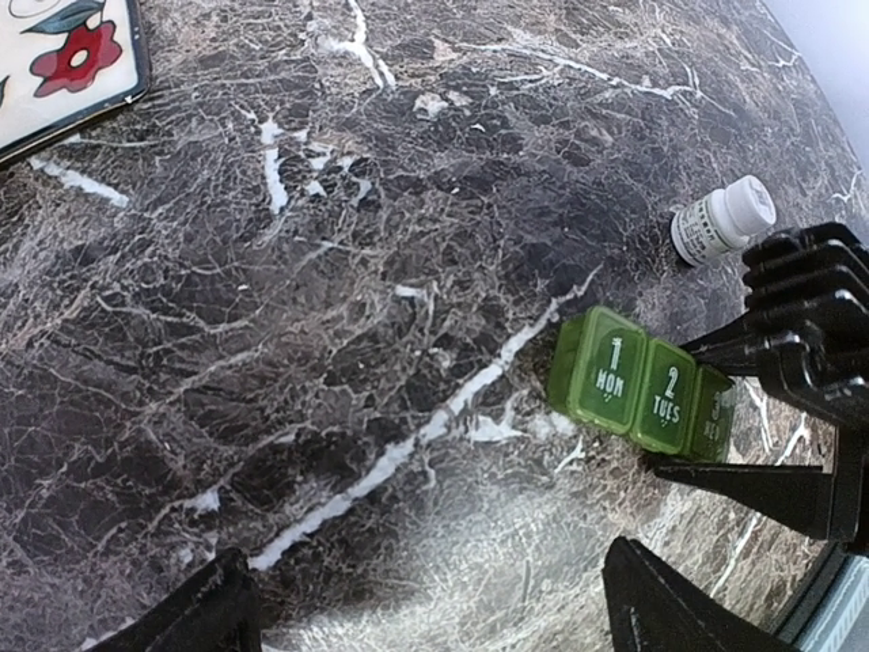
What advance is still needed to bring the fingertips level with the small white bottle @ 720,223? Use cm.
Roughly 12.1 centimeters.
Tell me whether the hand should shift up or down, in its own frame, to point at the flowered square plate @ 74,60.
Move the gripper up.
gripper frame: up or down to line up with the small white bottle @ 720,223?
It's up.
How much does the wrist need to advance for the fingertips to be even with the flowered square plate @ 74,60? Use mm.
89 millimeters forward.
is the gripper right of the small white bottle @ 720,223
Nope
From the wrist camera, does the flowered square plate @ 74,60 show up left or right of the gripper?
The answer is left.
